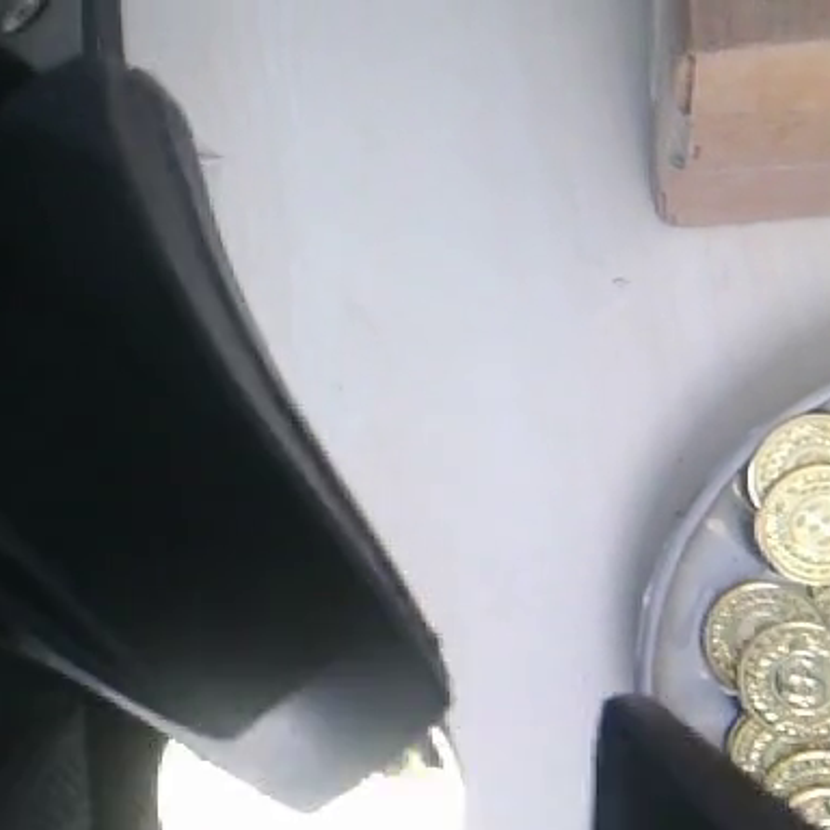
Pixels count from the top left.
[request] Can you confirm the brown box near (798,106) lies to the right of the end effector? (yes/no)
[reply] Yes
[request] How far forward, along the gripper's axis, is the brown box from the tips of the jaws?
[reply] 169mm
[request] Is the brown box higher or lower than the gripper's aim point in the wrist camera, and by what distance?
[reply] 67mm up
